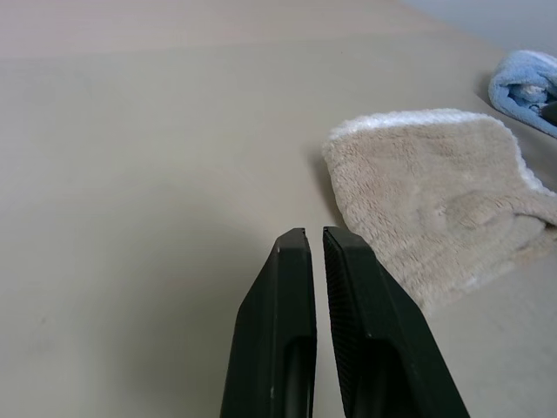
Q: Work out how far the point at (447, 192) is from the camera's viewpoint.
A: Roughly 21.1 cm
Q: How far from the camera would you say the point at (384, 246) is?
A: Roughly 17.5 cm
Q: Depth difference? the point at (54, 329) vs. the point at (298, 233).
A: Roughly 3.7 cm
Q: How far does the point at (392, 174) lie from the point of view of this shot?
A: Roughly 20.4 cm
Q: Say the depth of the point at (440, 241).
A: Roughly 18.7 cm
